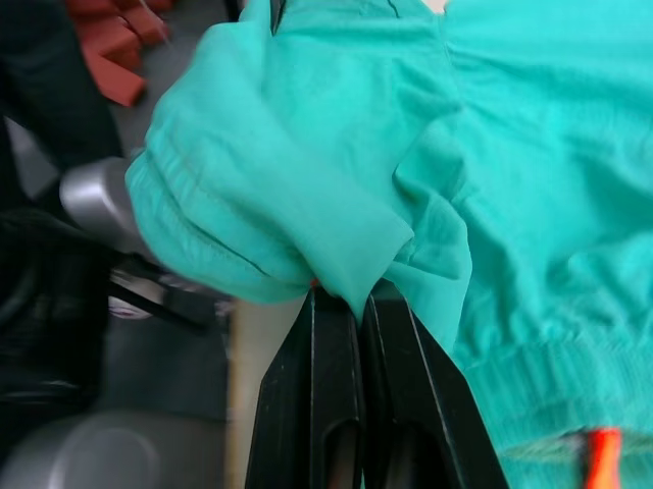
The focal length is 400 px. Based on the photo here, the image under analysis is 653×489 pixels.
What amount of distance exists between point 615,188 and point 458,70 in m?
0.101

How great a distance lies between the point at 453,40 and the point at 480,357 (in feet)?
0.630

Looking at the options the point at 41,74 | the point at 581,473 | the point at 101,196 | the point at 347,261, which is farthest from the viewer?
the point at 41,74

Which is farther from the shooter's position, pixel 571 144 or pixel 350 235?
pixel 571 144

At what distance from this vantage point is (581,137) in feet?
0.682

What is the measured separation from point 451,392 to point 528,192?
0.505 ft

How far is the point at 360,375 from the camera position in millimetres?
64

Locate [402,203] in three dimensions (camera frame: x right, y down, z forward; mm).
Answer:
(32, -16, 168)

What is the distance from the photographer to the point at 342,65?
20.4cm

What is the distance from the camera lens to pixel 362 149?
184 mm

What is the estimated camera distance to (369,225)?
88 mm

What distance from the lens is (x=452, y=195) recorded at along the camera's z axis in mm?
168

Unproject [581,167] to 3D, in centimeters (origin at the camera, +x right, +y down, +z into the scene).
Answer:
(12.8, -3.7, 19.9)

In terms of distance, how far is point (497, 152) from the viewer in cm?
19.6

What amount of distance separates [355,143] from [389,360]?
137 millimetres

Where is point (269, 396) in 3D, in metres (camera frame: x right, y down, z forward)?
(-0.009, 0.023, 0.060)

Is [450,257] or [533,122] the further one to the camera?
[533,122]

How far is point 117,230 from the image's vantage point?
0.376 metres

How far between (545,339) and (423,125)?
12.2 centimetres

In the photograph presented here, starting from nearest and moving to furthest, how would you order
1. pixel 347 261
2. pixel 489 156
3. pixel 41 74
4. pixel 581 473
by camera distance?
1. pixel 347 261
2. pixel 581 473
3. pixel 489 156
4. pixel 41 74

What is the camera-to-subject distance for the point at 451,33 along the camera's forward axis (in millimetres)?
236

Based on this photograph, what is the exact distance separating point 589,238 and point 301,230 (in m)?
0.145

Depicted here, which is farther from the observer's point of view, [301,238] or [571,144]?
[571,144]
